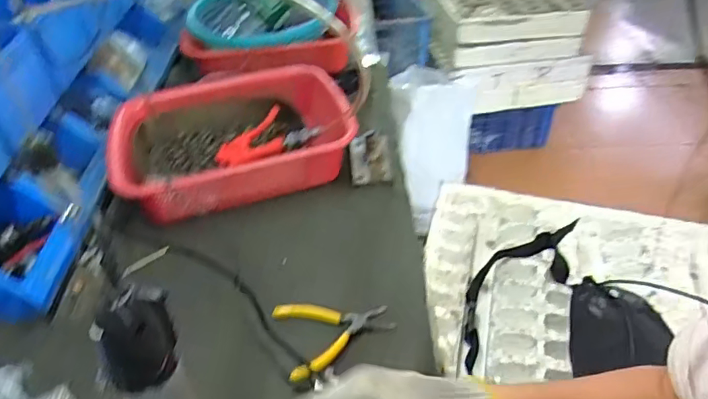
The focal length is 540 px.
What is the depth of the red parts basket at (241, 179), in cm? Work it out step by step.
Edges: (108, 175), (356, 116)
Physical size ≈ 41.0 cm
Size in pixels = √((356 - 108)² + (175 - 116)²) = 255 px
Distance = focal length × physical size / size in pixels = 540 × 41.0 / 255 = 86.8 cm
